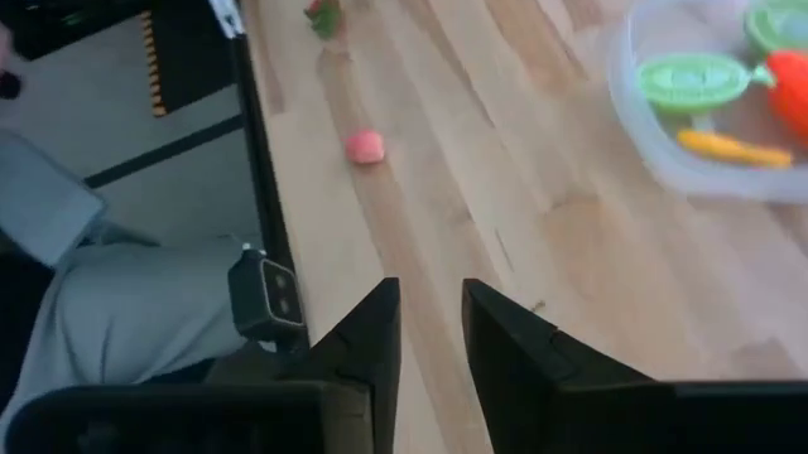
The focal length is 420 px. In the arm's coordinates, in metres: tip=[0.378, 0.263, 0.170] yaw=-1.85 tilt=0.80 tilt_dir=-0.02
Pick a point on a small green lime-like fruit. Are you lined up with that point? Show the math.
Small green lime-like fruit: pixel (691, 82)
Where the gripper would land if lowered vertically: (491, 359)
Gap right in the image ≈ 0.150 m
Gap up in the image ≈ 0.172 m
Image right, in the arm's axes = (cos(yaw), sin(yaw)) = (cos(-1.85), sin(-1.85)) = (-0.276, -0.961)
Image up, in the arm's axes = (-sin(yaw), cos(yaw)) = (0.961, -0.276)
Move = gap right × image right + gap up × image up = 0.150 × (-0.276, -0.961) + 0.172 × (0.961, -0.276) = (0.124, -0.192) m
Target = tip + move = (0.378, 0.263) + (0.124, -0.192) = (0.502, 0.071) m
Length of the move = √(0.124² + (-0.192)²) = 0.229 m
Lined up (within 0.02 m)? 0.229 ≥ 0.02, so no
